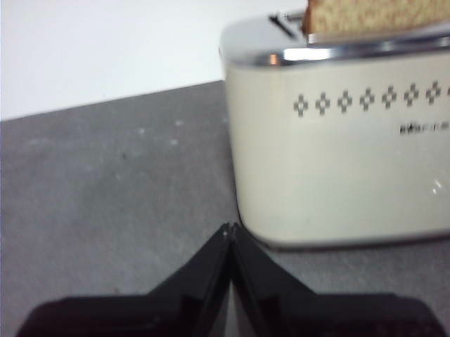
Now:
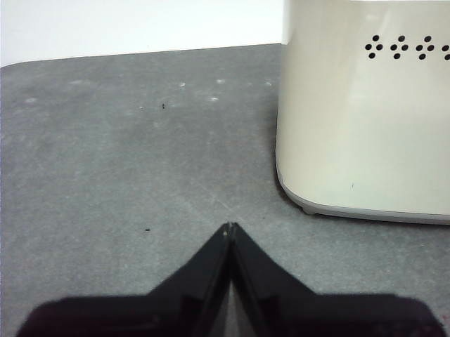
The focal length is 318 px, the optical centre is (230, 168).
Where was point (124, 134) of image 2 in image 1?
[86, 191]
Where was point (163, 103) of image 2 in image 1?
[123, 153]
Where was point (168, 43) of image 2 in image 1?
[124, 91]
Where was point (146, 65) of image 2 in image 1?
[104, 115]
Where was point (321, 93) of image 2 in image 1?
[263, 144]
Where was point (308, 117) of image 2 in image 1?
[256, 165]
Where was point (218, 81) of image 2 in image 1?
[176, 123]
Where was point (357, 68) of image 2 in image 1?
[290, 121]
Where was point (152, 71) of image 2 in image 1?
[110, 120]
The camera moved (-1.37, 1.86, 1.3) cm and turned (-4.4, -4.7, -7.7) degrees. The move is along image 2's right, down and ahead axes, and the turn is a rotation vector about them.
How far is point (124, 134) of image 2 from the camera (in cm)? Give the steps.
Same point in image 1: (86, 191)
Lens distortion: small
Corrected for the turn = (86, 191) rotated by (4.4, 4.7, 7.7) degrees = (116, 149)
Disparity in y = 149 - 134 = 15 px
Pixels from centre = 149 - 168 = -19 px
Depth = (focal length * move down - pixels from centre * move ahead) / disparity = (318 * 1.86 - (-19) * 1.3) / 15 = (591.48 - (-24.7)) / 15 = 616.18 / 15 = 41.1 cm
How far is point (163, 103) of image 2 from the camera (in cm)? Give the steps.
Same point in image 1: (123, 153)
Lens distortion: small
Corrected for the turn = (123, 153) rotated by (4.4, 4.7, 7.7) degrees = (155, 117)
Disparity in y = 117 - 103 = 14 px
Pixels from centre = 117 - 168 = -51 px
Depth = (focal length * move down - pixels from centre * move ahead) / disparity = (318 * 1.86 - (-51) * 1.3) / 14 = (591.48 - (-66.3)) / 14 = 657.78 / 14 = 47.0 cm
